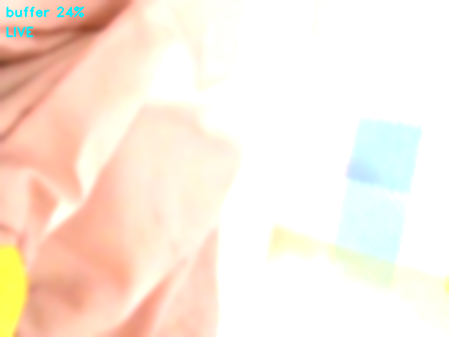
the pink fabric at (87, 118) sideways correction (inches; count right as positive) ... -2.0
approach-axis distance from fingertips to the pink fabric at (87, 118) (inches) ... 2.5
